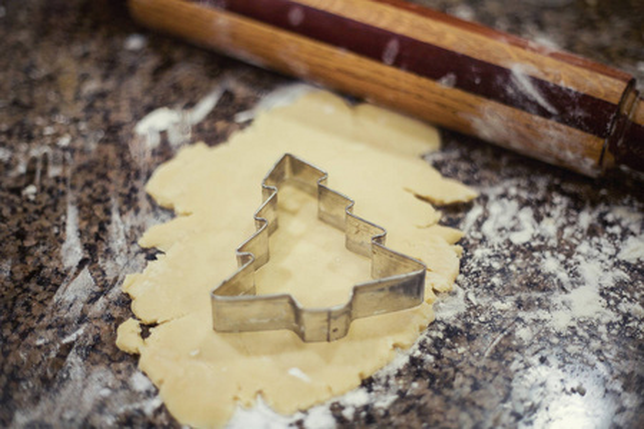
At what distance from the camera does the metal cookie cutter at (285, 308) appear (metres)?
approximately 0.291 m
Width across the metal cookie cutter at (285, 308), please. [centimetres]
approximately 6.8 cm
